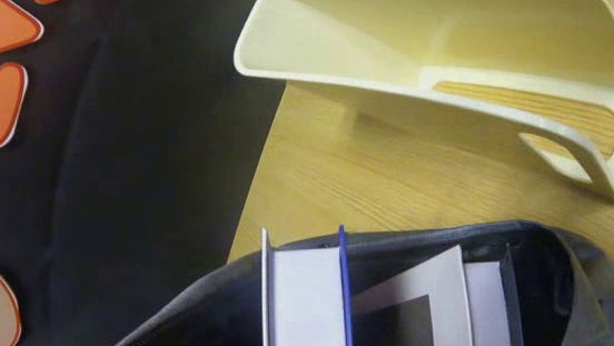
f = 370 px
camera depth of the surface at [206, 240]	54.7 cm
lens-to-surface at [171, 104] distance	45.5 cm
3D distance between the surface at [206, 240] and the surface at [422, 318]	46.6 cm
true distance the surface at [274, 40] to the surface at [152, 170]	30.5 cm
